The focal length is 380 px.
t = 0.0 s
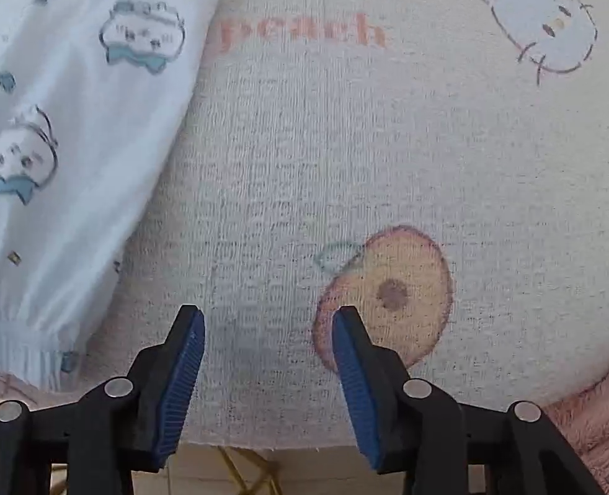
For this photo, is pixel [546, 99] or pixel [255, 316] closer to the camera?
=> pixel [255, 316]
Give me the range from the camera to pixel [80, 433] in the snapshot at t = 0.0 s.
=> 0.059 m
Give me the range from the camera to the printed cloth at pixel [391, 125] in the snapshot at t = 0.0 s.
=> 0.167 m
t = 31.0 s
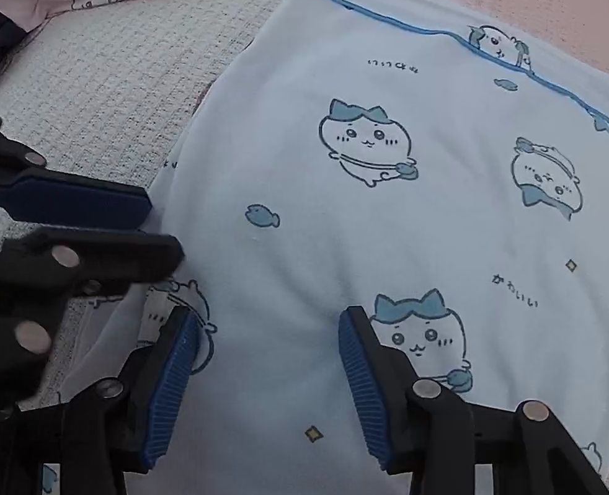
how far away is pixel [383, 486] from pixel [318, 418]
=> 0.035 m
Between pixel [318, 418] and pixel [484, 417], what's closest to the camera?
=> pixel [484, 417]
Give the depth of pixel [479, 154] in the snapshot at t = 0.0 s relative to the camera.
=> 0.170 m
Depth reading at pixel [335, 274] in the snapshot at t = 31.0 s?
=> 0.133 m
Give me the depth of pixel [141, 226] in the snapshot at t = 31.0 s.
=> 0.133 m
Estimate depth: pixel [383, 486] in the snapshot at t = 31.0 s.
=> 0.111 m
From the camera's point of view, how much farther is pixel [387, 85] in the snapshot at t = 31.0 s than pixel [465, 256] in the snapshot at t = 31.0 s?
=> 0.022 m
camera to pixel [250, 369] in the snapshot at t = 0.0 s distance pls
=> 0.142 m
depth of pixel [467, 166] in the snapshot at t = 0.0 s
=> 0.167 m
